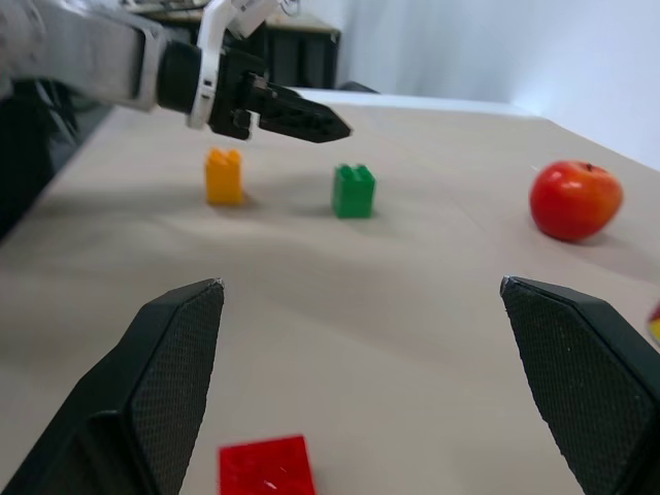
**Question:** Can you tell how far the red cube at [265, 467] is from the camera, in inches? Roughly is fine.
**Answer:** 6 inches

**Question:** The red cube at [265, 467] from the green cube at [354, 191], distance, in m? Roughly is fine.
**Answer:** 0.25 metres

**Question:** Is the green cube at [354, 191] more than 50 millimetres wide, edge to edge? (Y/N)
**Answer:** N

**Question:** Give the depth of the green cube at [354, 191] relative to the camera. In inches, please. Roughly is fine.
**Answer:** 14 inches

